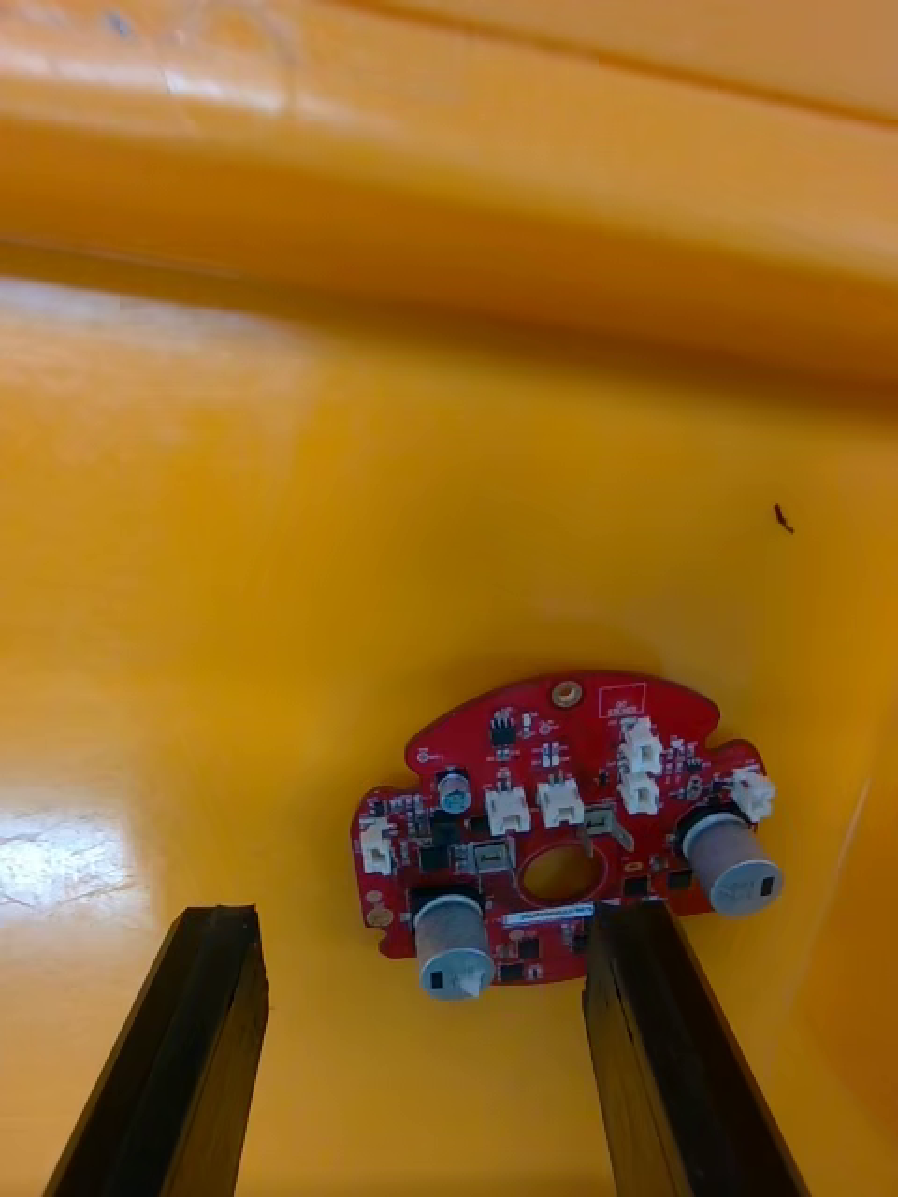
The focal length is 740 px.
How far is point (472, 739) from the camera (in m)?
0.152
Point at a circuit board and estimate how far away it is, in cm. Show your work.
Location: (625, 775)
Endpoints: (368, 922), (707, 742)
Size in the image = sqrt((707 - 368)^2 + (922 - 742)^2) = 384 px
Real size ≈ 8.5 cm
Distance from the camera = focal length * real size / size in the image = 740 * 8.5 / 384 = 16.4 cm
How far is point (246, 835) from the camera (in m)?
0.162
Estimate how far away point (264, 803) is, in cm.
16.1
